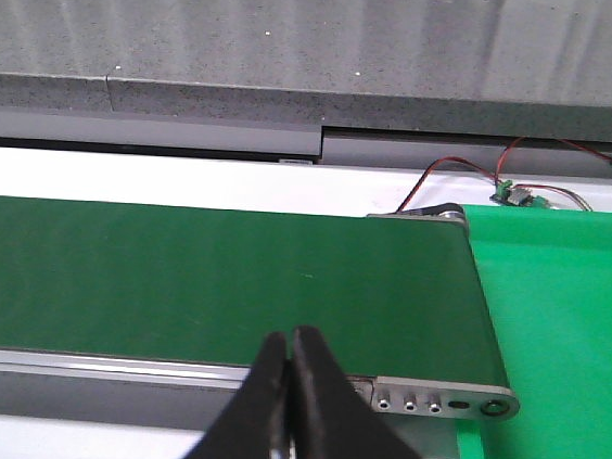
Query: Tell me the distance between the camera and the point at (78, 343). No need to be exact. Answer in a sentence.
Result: The point at (78, 343) has a depth from the camera of 0.32 metres.
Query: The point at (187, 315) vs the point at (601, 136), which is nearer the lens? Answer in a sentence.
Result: Between the point at (187, 315) and the point at (601, 136), the one that comes first in depth is the point at (187, 315).
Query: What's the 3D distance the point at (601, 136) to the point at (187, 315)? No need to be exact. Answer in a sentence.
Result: Between the point at (601, 136) and the point at (187, 315), the distance is 0.46 metres.
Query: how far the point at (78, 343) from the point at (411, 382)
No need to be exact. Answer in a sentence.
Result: A straight line from the point at (78, 343) to the point at (411, 382) would be 0.20 metres long.
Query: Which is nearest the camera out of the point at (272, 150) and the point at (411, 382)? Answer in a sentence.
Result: From the camera's viewpoint, the closer of the point at (272, 150) and the point at (411, 382) is the point at (411, 382).
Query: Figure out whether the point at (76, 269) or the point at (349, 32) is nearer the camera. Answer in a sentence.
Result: Of the point at (349, 32) and the point at (76, 269), nearest the camera position is the point at (76, 269).
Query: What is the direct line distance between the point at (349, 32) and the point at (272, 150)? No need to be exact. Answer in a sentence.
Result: Going straight from the point at (349, 32) to the point at (272, 150) covers 0.20 metres.
